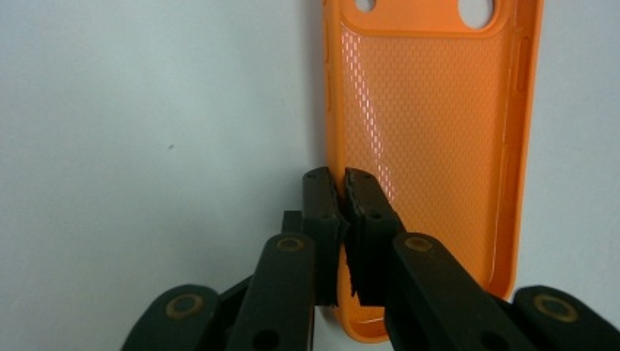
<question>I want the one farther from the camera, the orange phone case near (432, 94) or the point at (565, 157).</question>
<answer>The point at (565, 157).</answer>
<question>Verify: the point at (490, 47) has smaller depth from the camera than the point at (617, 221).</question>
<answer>Yes.</answer>
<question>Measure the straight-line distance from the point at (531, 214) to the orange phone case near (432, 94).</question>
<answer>3.2 inches.</answer>
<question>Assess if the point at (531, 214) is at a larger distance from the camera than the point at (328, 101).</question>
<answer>Yes.</answer>
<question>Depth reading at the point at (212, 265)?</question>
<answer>4.1 inches.</answer>
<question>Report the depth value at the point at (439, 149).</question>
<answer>4.0 inches.</answer>
